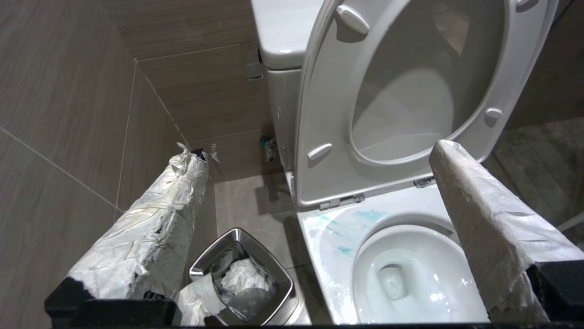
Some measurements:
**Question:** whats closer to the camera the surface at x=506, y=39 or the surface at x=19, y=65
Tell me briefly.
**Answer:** Looks like the surface at x=19, y=65.

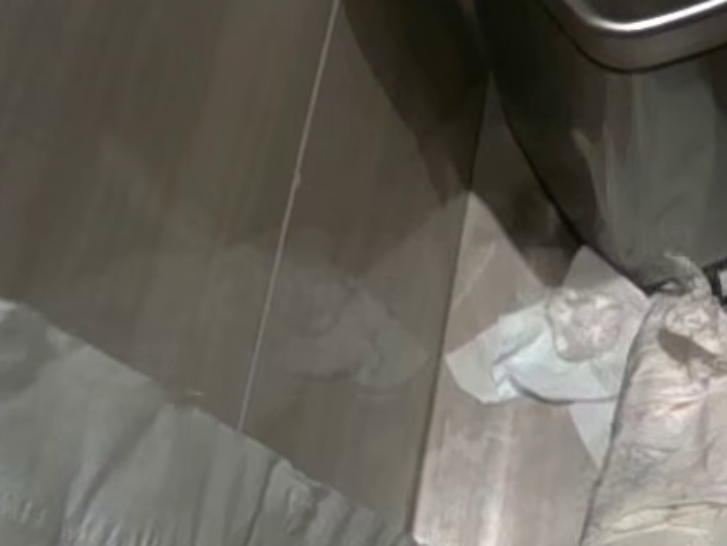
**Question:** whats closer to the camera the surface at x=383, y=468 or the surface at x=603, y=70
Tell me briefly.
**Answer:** Looks like the surface at x=603, y=70.

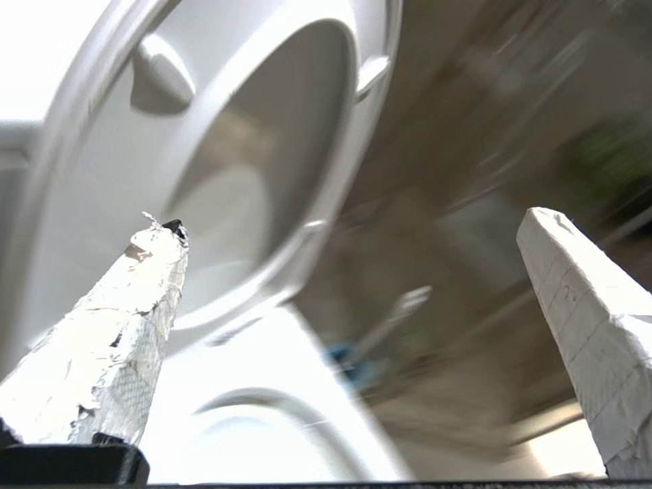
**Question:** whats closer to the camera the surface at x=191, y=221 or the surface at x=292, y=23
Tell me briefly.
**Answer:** Looks like the surface at x=292, y=23.

